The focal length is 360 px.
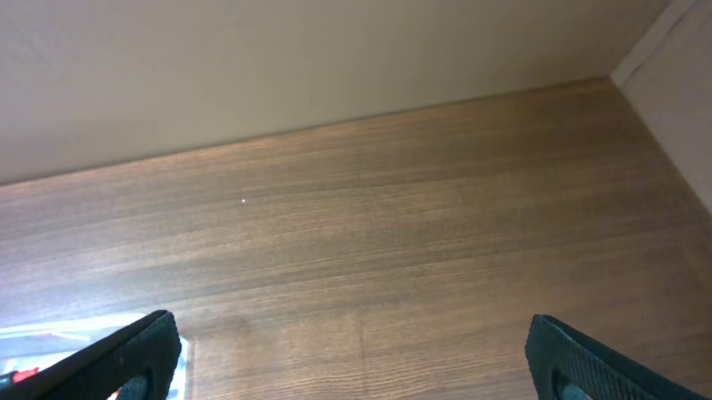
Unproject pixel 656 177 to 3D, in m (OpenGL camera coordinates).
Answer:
(0.431, 0.031, -0.505)

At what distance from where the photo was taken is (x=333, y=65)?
18.49 inches

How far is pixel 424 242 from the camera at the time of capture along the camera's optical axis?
473 millimetres

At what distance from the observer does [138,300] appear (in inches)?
17.76

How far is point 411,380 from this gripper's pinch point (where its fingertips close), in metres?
0.352

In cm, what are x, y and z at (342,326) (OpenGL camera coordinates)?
(-1.2, -15.1, -42.8)

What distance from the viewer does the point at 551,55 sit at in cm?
52.9

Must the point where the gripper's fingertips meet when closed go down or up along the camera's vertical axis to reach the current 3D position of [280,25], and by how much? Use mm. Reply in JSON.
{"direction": "up", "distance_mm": 232}

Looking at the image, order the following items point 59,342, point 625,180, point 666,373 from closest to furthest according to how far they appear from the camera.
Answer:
point 666,373 → point 59,342 → point 625,180

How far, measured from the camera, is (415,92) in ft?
1.793

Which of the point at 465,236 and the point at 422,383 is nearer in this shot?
the point at 422,383

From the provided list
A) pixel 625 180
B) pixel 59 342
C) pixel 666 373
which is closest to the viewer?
pixel 666 373

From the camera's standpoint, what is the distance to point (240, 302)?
0.445m

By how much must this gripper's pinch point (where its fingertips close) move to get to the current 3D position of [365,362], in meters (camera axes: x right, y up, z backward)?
(0.015, -0.151, -0.313)

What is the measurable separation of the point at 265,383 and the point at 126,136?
1.274ft

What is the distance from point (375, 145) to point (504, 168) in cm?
19.1

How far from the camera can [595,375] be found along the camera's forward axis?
69 millimetres

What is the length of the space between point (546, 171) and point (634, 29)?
240 mm

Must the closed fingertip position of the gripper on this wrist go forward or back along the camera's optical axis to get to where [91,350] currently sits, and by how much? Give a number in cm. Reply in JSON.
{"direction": "back", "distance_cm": 2.6}

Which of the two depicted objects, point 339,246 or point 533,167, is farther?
point 533,167

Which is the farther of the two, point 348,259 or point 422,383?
point 348,259

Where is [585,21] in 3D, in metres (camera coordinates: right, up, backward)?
(0.316, 0.240, -0.484)

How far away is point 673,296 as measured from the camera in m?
0.428

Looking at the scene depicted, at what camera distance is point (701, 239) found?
461 millimetres

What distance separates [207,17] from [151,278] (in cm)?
32.5

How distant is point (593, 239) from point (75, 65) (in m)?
0.660

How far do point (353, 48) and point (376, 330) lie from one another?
347mm
